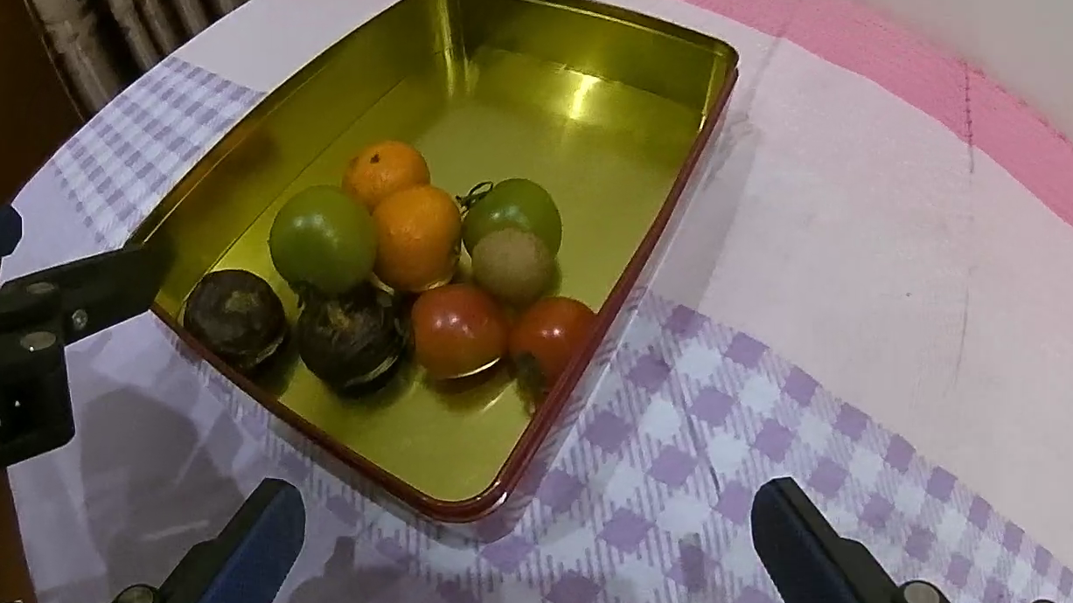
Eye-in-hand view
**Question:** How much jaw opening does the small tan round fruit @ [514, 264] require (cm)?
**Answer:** about 2.6 cm

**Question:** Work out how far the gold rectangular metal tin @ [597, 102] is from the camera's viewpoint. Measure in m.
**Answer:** about 0.260 m

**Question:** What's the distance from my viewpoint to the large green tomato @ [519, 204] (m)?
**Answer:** about 0.187 m

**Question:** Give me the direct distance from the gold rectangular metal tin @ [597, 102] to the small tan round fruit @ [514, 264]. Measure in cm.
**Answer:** about 14.0 cm

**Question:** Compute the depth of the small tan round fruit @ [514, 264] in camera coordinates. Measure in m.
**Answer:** about 0.167 m

